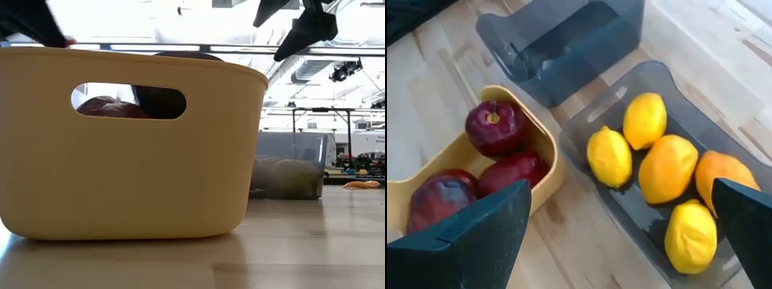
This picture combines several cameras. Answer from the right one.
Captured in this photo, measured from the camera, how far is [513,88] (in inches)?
16.04

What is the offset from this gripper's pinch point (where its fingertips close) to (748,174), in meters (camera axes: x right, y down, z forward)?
(0.139, 0.009, 0.125)

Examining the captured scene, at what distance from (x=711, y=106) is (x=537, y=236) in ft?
0.888

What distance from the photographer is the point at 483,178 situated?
0.295m

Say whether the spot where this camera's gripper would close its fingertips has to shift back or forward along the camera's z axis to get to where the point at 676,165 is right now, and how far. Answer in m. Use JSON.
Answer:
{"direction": "forward", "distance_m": 0.143}

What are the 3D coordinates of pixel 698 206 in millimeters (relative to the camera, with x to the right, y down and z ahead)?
(117, 61, 246)

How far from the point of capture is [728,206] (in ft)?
0.298

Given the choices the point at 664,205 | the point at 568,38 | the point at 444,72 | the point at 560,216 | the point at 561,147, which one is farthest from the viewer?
the point at 444,72

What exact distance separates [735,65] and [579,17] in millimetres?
246

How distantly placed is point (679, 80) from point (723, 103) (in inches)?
2.53

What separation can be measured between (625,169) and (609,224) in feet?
0.239

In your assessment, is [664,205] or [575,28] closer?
[664,205]

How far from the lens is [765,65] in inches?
12.37

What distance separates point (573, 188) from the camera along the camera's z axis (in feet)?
1.083

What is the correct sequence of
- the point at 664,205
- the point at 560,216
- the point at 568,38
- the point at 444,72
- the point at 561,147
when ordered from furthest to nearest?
the point at 444,72, the point at 568,38, the point at 560,216, the point at 664,205, the point at 561,147

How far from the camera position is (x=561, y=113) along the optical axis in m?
0.371

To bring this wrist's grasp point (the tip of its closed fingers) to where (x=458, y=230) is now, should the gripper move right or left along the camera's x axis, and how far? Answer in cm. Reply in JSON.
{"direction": "left", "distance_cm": 5.0}

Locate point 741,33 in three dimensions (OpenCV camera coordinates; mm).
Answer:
(222, -152, 337)

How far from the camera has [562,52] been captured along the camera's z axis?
40.4cm

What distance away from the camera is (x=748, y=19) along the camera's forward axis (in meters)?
0.341

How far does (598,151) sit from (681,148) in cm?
8.7

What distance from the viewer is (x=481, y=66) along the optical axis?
0.439 m

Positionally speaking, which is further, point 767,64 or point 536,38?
point 536,38

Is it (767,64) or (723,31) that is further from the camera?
(723,31)

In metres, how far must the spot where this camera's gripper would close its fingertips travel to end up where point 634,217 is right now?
0.206

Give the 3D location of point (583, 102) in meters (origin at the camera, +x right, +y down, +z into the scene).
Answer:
(0.007, -0.059, 0.368)

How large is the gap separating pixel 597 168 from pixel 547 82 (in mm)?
121
